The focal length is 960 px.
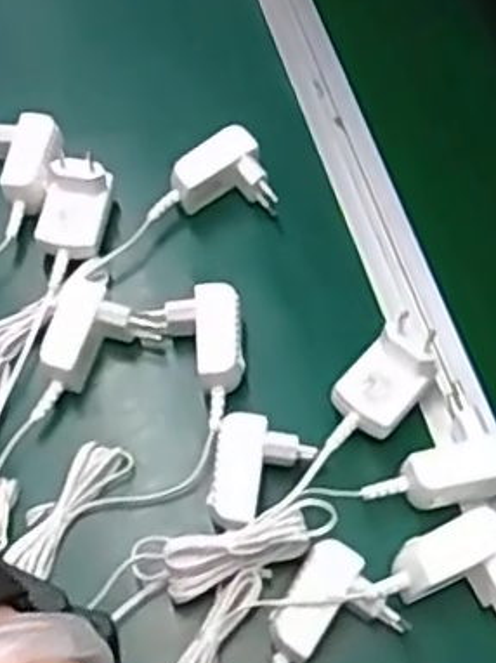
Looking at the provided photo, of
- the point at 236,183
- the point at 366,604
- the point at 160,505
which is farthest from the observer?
the point at 236,183

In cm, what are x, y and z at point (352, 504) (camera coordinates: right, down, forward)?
(5.8, 9.4, 55.1)

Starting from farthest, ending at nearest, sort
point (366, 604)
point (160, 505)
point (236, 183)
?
point (236, 183) → point (160, 505) → point (366, 604)

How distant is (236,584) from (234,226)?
238mm

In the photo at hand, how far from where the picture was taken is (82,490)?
1.822ft

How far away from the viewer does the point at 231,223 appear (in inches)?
25.61

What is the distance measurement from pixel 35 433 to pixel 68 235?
0.124 m

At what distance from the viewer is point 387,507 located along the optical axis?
557 millimetres

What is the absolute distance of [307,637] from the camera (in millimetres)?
498

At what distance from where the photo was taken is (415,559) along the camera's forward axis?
516 millimetres

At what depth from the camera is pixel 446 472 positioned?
532mm

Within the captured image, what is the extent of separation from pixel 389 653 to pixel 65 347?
0.813 feet

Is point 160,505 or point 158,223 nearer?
point 160,505

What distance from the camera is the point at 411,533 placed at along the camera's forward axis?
1.770 feet

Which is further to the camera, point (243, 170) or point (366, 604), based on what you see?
point (243, 170)

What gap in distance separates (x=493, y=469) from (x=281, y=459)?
115 mm

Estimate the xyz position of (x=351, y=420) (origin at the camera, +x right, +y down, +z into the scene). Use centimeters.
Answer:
(5.9, 5.0, 55.6)

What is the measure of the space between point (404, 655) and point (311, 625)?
8.4 centimetres

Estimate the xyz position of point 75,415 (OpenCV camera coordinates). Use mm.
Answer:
(-106, 50, 605)

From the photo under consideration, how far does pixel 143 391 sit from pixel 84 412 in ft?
0.132

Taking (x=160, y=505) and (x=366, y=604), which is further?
(x=160, y=505)

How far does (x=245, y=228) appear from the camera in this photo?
2.128ft

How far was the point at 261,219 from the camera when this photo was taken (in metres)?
0.647
